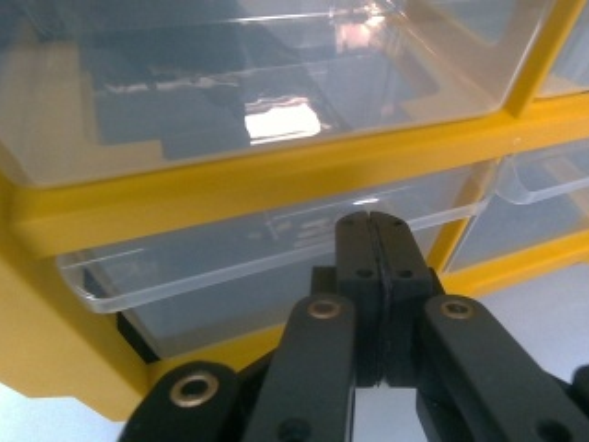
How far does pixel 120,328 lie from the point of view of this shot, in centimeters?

approx. 12.9 centimeters

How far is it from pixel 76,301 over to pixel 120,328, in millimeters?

approx. 32 millimeters

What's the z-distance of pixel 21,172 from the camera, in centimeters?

approx. 7.7 centimeters

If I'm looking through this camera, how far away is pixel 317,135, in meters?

approx. 0.094 meters

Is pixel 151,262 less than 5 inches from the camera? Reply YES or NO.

YES

